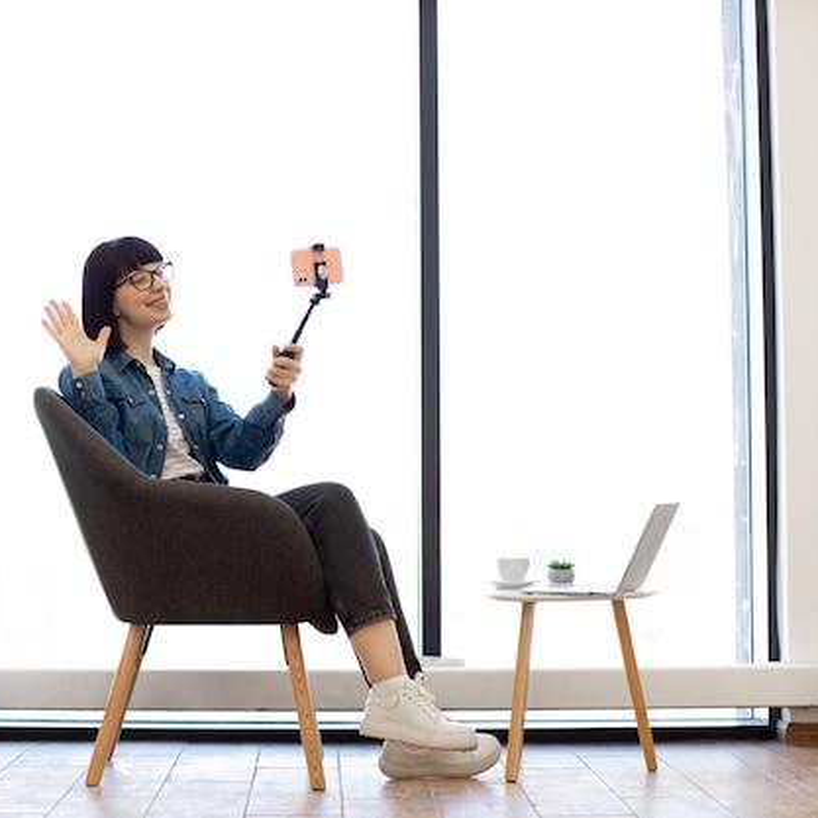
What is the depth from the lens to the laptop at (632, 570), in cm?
274.6
